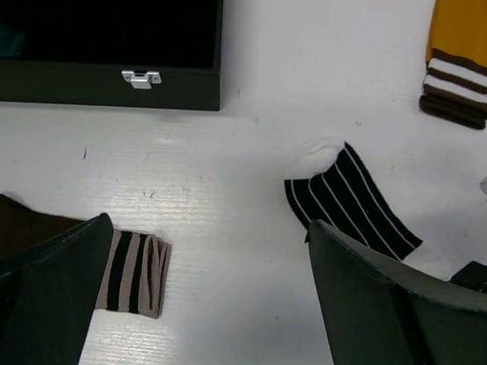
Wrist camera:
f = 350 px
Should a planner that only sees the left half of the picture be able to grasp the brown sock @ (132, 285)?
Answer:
yes
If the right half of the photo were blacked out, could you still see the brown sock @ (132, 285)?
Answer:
yes
